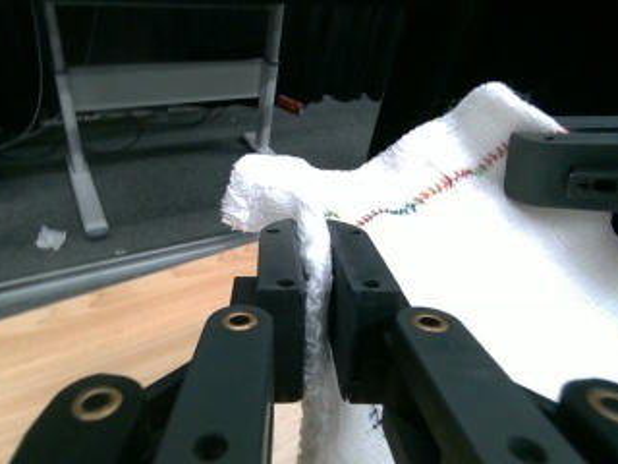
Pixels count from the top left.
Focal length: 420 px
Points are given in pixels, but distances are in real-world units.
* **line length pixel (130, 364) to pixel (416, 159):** 0.26 m.
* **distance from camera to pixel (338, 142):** 2.06 m.
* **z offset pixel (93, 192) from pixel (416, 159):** 1.20 m.
